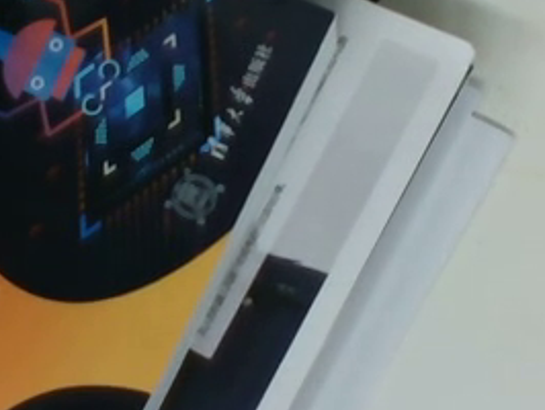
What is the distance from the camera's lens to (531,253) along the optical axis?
385 mm

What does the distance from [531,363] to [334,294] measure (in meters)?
0.07

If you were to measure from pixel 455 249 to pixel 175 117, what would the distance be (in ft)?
0.32

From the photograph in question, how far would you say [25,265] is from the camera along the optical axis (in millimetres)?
355

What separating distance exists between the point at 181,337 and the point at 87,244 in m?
0.04

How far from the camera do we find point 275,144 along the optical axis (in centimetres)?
35.9

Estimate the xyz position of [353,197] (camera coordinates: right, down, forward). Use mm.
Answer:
(24, -2, 369)

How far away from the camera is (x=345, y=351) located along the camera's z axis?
0.38m

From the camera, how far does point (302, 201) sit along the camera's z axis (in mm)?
370

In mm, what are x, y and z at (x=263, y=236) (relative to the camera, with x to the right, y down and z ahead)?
(-3, 9, 368)

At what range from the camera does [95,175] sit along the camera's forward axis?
1.185 feet

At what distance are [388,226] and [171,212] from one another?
7.3 centimetres

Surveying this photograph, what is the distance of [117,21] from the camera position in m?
0.37

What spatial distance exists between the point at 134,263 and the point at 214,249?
0.93 inches

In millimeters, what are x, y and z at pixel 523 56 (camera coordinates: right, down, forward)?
(79, -47, 403)

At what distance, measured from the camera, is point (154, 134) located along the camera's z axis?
363mm

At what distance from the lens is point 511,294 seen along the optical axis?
1.254ft

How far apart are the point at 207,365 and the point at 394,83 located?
10.2 cm
